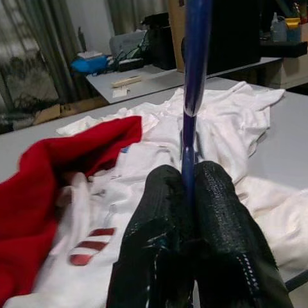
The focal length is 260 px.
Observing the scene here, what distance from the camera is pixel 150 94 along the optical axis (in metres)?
0.85

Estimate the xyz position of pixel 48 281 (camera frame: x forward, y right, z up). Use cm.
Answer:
(23.2, -9.1, -10.9)

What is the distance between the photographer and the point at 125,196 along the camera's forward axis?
29.5 cm

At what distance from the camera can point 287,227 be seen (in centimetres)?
22.6

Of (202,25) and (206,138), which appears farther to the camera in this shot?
(206,138)

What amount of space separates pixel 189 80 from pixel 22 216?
25.9 centimetres

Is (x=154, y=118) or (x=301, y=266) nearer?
(x=301, y=266)

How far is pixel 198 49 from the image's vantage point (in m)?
0.07

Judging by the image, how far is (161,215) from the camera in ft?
0.21

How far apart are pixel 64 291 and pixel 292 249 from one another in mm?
189

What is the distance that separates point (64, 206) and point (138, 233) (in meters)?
0.29

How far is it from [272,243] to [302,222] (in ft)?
0.12

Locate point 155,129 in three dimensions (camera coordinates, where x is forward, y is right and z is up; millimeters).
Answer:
(452, 1, 42)

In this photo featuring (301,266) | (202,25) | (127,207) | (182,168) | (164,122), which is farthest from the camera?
(164,122)

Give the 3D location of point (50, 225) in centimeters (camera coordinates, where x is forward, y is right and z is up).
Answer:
(29.8, -11.4, -7.9)

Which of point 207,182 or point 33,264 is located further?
point 33,264

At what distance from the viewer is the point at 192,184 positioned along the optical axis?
83mm

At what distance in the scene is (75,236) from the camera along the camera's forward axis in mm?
278

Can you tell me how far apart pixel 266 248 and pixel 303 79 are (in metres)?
1.19

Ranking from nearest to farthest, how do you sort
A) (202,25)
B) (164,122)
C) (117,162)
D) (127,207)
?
1. (202,25)
2. (127,207)
3. (117,162)
4. (164,122)

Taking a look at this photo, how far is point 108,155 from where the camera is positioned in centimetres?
38.9

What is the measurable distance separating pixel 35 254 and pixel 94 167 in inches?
5.78

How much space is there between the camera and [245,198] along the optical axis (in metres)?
0.28
